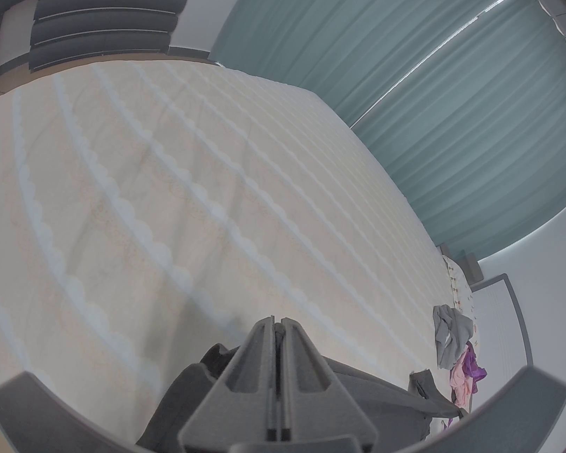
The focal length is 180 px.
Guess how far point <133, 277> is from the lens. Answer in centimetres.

Close to 12.0 cm.

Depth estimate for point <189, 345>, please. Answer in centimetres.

Around 12.3 cm.

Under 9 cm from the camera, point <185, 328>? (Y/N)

N.

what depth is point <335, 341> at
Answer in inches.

I'd say 8.3 in.

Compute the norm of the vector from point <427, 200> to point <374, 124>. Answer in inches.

Close to 29.4 in.

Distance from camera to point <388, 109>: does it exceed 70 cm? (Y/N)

Y.

